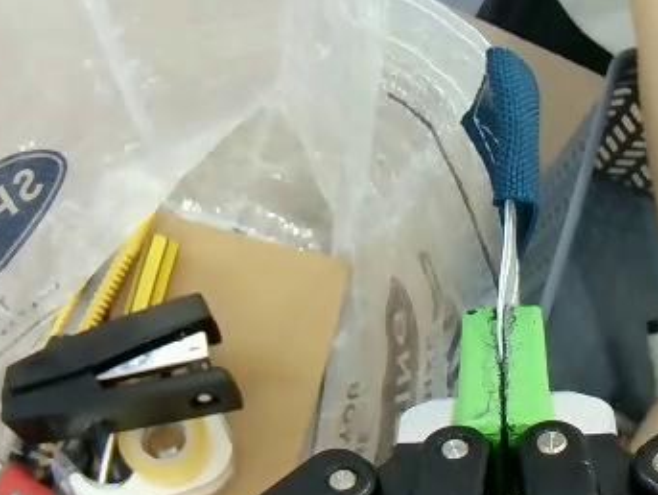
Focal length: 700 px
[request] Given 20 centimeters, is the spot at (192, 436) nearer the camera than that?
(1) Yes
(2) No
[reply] 2
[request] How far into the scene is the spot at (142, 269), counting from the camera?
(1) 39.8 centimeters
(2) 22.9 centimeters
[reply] 1
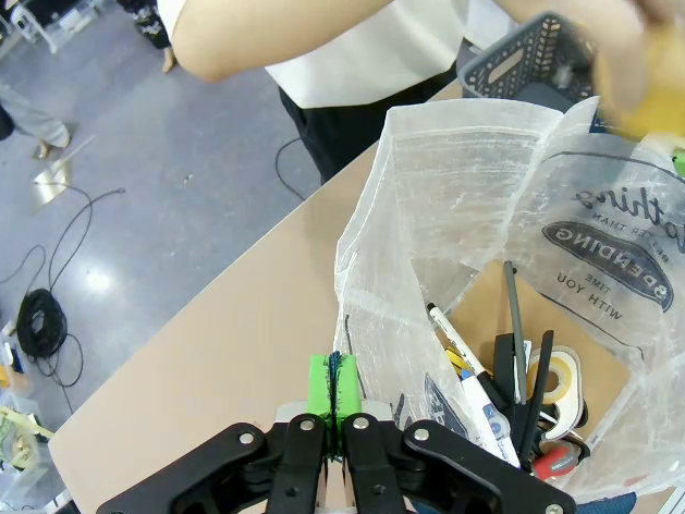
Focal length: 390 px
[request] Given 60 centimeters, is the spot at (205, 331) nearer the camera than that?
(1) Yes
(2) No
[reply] 1
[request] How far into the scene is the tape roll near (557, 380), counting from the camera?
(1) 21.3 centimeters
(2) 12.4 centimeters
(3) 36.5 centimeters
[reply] 3
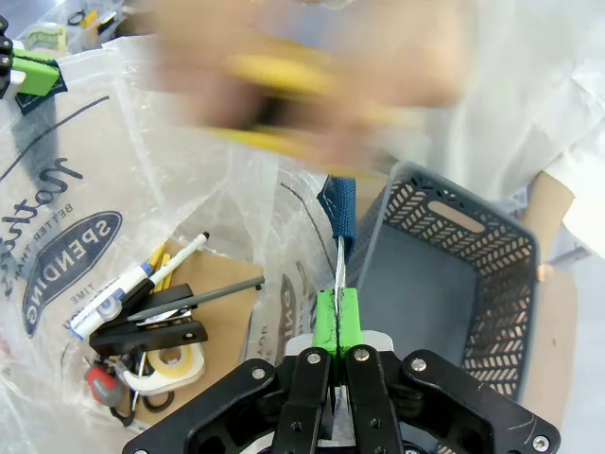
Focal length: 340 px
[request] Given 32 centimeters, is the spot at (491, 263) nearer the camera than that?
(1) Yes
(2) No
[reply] 2
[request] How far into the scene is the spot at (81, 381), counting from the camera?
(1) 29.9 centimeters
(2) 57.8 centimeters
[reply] 1
